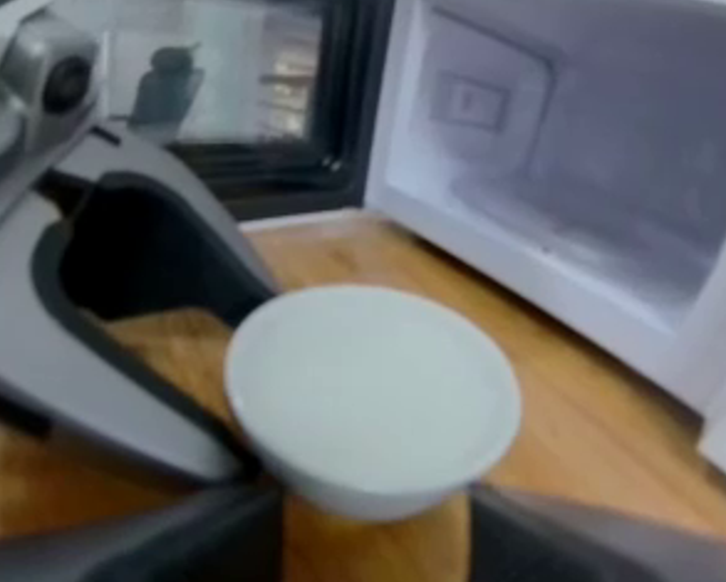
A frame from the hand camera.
Q: i need the depth for the bowl at (367, 395)
Answer in millimetres. Digits only.
A: 117
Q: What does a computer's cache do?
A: Keeps often-used data quick to reach
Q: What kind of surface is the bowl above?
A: A wooden surface
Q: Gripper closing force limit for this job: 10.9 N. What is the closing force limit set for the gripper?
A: The gripper's closing force limit is 10.9 N.
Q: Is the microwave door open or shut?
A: Open
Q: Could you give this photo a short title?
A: Bowl by the Microwave
Q: Quick one: depth of pixel (152, 496)? Answer in millimetres. Digits only.
A: 121
Q: what depth is pixel (563, 28) at
Answer in millimetres. Digits only.
A: 290
